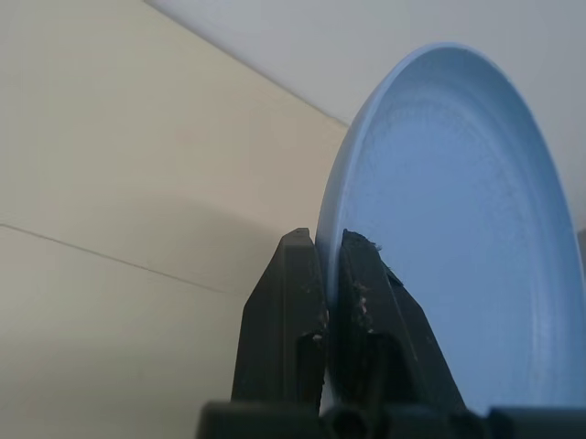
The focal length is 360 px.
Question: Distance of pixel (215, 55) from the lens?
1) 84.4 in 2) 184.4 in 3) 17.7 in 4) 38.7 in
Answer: 3

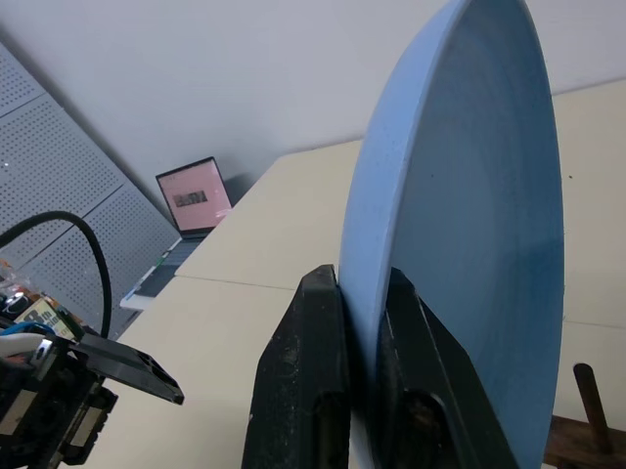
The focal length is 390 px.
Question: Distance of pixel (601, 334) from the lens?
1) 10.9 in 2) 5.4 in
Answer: 1

